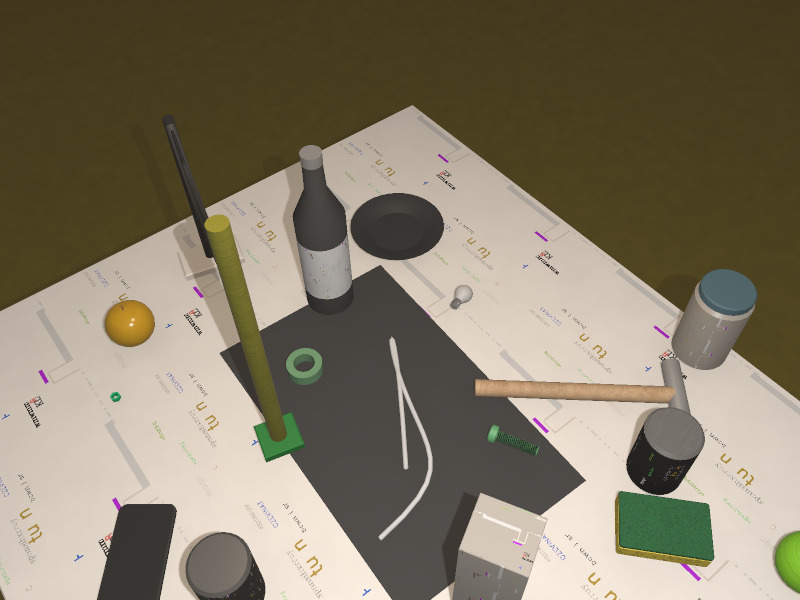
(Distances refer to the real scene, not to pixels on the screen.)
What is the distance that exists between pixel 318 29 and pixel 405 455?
2802mm

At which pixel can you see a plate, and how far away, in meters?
[397, 226], 1.311 meters

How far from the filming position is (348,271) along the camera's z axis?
115.0 cm

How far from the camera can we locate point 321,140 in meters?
2.92

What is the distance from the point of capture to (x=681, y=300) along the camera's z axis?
2.39m

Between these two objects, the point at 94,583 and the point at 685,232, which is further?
the point at 685,232

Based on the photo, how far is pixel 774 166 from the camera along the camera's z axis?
2.78 meters

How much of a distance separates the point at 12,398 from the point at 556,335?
823 millimetres

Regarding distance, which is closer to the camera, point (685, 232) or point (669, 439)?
point (669, 439)

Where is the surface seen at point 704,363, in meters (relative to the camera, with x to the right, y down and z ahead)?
(0.448, 0.093, 1.101)

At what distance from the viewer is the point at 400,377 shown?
1112 millimetres

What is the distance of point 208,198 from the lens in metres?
2.72

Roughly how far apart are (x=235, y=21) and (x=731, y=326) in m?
3.02

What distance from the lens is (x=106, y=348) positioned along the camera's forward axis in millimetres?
1161

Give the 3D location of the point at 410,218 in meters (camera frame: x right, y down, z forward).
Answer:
(0.019, -0.144, 1.323)

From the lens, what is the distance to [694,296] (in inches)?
41.31

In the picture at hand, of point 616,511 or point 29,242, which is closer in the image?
point 616,511

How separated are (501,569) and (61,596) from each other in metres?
0.56
